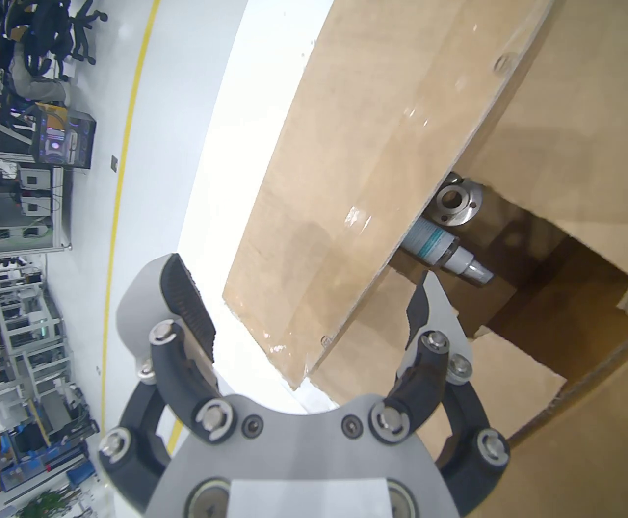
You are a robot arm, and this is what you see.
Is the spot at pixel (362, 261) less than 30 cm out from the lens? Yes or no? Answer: Yes
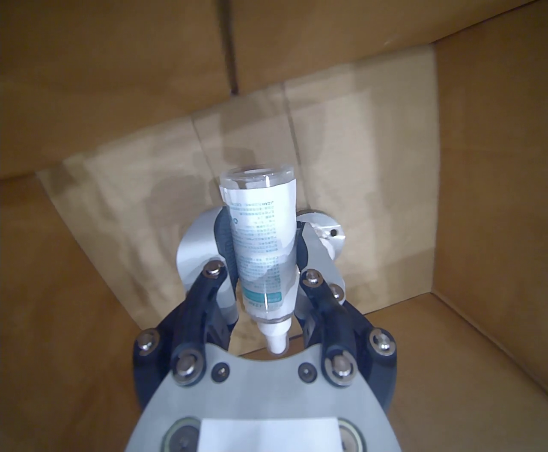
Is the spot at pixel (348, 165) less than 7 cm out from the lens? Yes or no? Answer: No
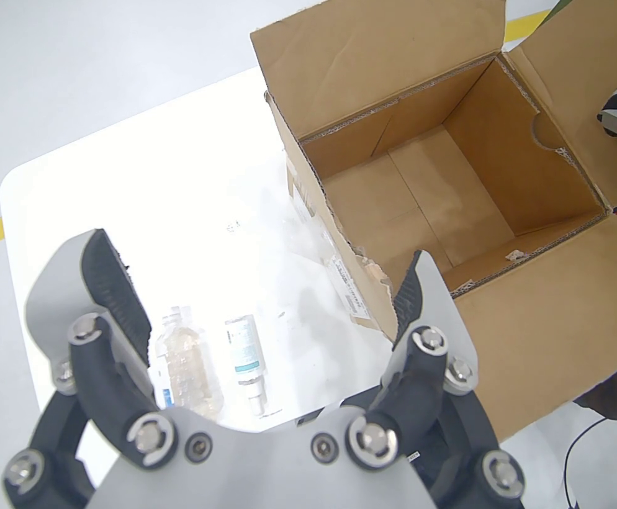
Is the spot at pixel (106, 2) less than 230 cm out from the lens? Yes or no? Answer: Yes
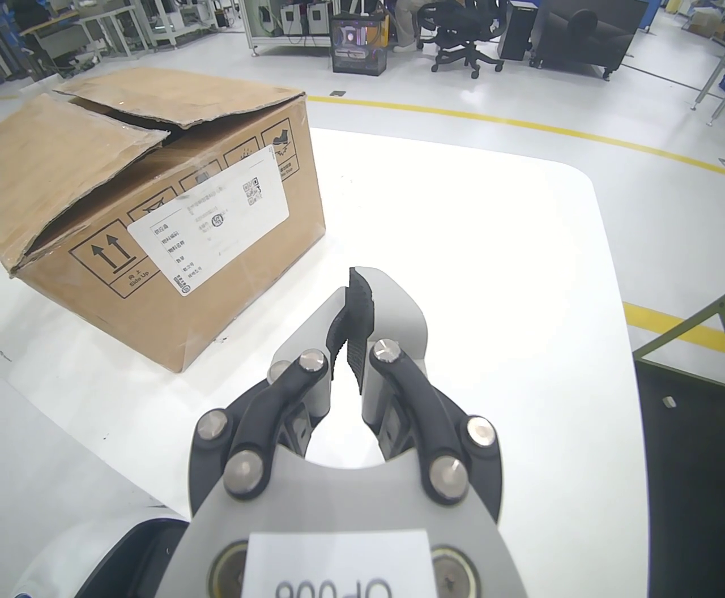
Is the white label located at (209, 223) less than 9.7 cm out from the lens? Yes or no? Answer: No
